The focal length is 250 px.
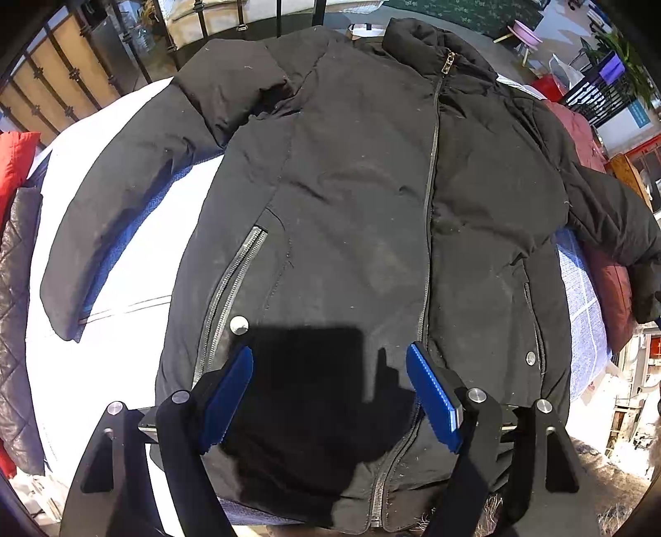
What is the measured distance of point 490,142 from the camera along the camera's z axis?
0.745 ft

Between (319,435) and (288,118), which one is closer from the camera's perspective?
(319,435)

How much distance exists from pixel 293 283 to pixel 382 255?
7.5cm

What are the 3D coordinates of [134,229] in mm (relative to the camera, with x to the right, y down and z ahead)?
(-220, -54, 218)

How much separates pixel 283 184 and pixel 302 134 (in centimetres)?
6.2

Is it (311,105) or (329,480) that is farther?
(311,105)

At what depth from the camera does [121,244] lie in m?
0.212

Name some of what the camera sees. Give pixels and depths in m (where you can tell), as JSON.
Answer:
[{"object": "black metal headboard", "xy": [127, 37]}, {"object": "black padded jacket", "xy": [351, 198], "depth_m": 0.214}]

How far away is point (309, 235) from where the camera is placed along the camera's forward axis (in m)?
0.208

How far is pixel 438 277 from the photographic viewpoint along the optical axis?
0.666 feet

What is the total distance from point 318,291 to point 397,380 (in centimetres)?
9.4

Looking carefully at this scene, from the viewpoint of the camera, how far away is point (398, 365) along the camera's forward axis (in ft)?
0.606

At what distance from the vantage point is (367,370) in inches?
7.21

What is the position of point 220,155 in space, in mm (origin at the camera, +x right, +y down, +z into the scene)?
(-126, -140, 247)

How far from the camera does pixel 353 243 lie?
20.6 centimetres

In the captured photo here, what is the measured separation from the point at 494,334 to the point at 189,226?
1.018 ft

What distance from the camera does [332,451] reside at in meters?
0.168
